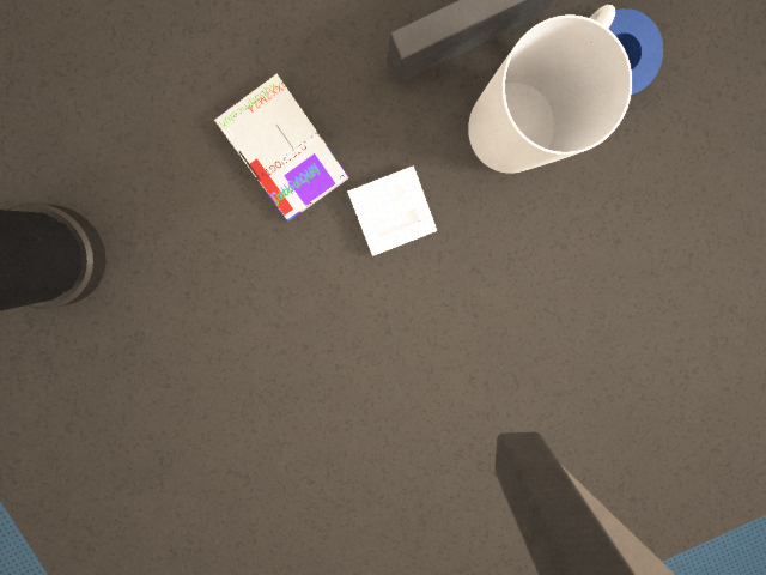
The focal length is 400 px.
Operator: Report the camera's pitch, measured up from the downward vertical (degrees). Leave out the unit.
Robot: 7
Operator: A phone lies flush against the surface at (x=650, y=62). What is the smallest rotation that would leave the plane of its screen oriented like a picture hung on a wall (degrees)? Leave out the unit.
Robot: 90
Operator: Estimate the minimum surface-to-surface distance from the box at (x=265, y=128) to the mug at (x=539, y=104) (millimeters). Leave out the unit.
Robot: 113
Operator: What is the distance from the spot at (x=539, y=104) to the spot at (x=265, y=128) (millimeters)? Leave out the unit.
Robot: 241
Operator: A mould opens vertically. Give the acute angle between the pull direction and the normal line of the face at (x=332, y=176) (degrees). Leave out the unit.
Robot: 1
